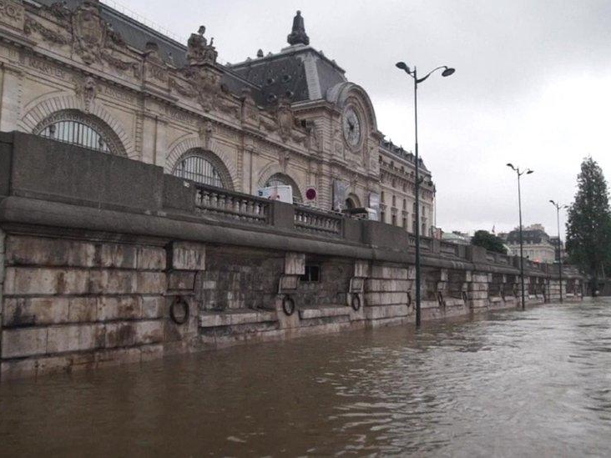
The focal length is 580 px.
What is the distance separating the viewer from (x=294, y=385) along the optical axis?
26.1 ft

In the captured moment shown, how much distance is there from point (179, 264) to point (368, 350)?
4301 millimetres

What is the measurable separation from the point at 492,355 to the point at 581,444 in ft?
20.5

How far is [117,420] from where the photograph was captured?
19.2ft

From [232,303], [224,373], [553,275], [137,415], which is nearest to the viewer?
[137,415]

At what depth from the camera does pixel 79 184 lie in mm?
8825

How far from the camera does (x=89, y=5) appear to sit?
27544 mm

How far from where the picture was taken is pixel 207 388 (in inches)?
298

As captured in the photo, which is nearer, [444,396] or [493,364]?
[444,396]

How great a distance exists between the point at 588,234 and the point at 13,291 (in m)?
71.1

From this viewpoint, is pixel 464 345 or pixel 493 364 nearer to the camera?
pixel 493 364

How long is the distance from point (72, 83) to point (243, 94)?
13.6 metres

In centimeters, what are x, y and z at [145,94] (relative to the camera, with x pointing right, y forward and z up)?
(-841, 3045, 707)

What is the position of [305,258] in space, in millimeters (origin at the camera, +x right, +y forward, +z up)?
(12, 14251, -721)

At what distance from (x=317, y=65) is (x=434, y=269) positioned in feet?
103

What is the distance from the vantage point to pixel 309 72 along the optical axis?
48968 millimetres

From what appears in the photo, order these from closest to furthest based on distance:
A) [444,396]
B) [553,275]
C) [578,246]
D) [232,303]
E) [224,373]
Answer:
[444,396], [224,373], [232,303], [553,275], [578,246]

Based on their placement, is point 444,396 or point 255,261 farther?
point 255,261

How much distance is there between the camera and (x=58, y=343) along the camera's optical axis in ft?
27.0

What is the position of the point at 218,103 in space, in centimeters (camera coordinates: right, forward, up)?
(-537, 3562, 772)

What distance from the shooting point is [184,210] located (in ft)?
35.1

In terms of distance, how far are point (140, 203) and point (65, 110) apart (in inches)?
776

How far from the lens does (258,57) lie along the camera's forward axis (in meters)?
55.3
